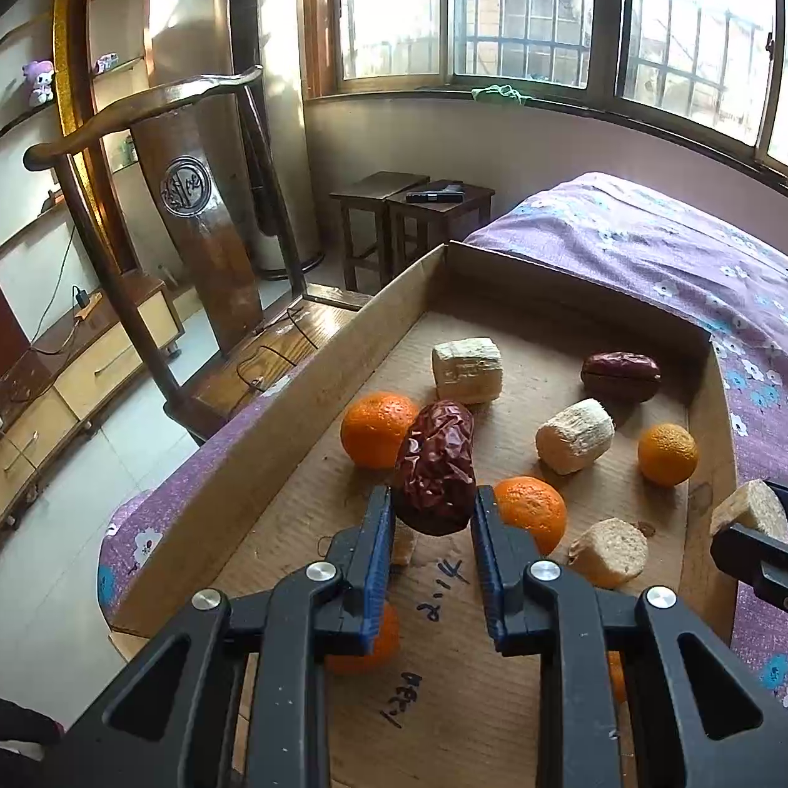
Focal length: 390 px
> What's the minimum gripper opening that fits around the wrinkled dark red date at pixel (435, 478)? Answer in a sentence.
The physical width of the wrinkled dark red date at pixel (435, 478) comes out to 2.3 centimetres.
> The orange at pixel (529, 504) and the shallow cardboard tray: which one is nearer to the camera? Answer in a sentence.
Of the two, the orange at pixel (529, 504) and the shallow cardboard tray, the one nearest the camera is the orange.
